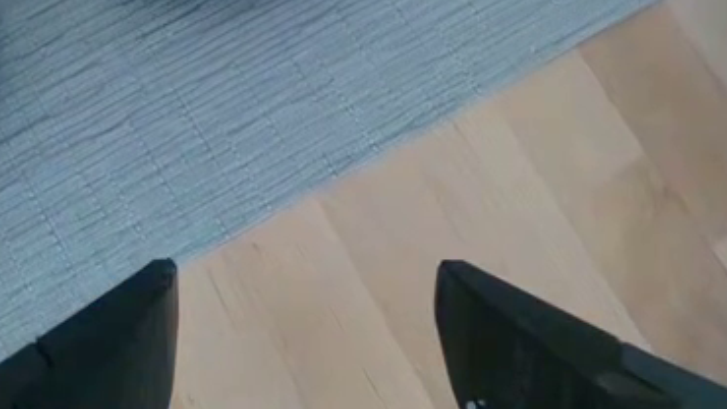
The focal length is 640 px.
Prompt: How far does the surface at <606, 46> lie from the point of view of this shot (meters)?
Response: 0.313 meters, roughly.

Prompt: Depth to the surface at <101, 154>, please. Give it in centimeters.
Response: Roughly 27.7 centimeters from the viewpoint.

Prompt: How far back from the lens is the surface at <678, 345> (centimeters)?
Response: Approximately 29.8 centimeters.

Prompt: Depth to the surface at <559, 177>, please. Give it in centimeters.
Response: The surface at <559, 177> sits about 30.2 centimeters away.

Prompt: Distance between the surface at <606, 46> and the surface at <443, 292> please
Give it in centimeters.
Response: My estimate is 24.0 centimeters.

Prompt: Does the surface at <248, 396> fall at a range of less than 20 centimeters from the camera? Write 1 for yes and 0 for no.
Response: 0

